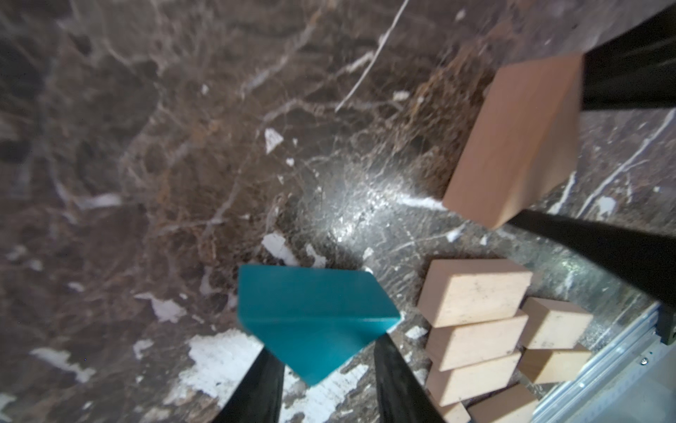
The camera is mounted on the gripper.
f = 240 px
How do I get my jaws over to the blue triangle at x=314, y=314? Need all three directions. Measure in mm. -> Left: 5 mm, then up: 29 mm, then back: 11 mm.
